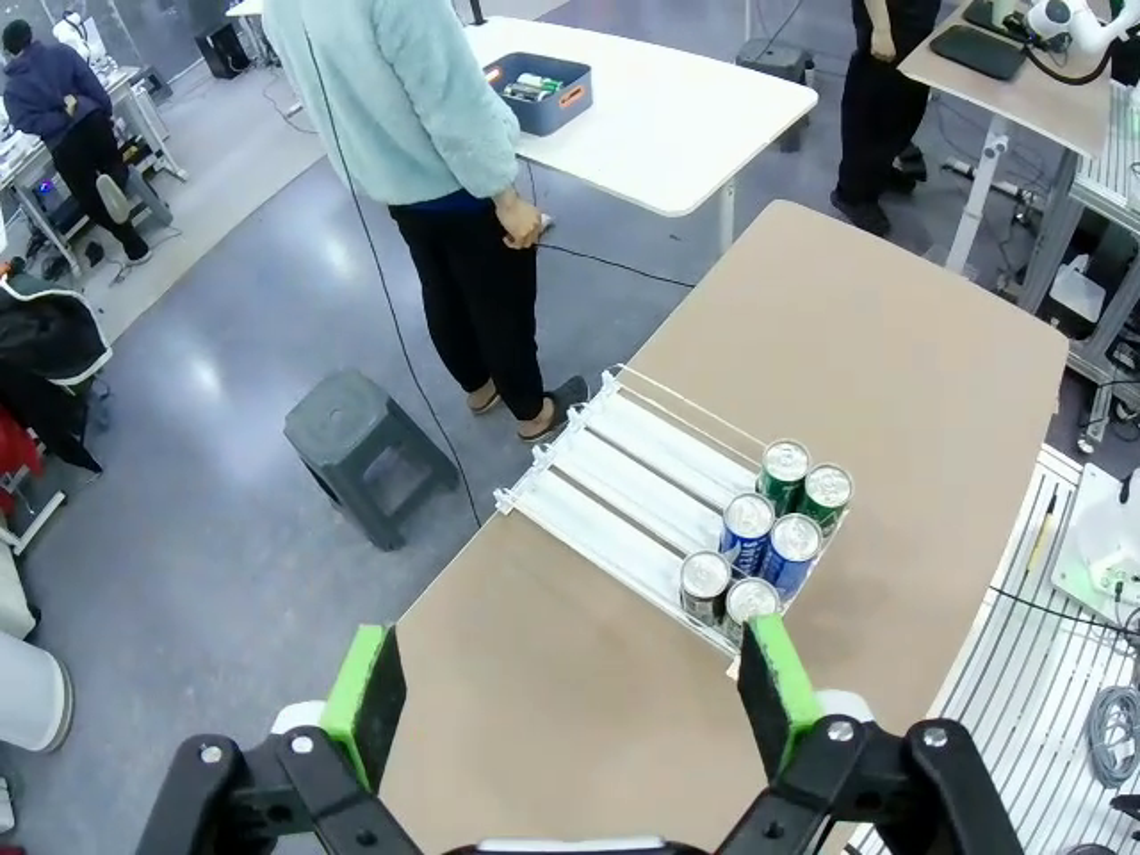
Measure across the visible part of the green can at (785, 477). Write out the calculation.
Actual size ≈ 4.8 cm
Opposite edges: (760, 470), (803, 483)
Size in pixels = sqrt((803 - 760)^2 + (483 - 470)^2) = 45 px
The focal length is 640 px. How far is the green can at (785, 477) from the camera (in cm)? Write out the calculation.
Distance = focal length * actual size / size in pixels = 640 * 4.8 / 45 = 68.3 cm
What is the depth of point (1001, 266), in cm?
209.4
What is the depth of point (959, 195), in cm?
234.1
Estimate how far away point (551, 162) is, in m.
1.244
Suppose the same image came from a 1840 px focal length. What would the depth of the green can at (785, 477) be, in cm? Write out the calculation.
Distance = focal length * actual size / size in pixels = 1840 * 4.8 / 45 = 196.3 cm
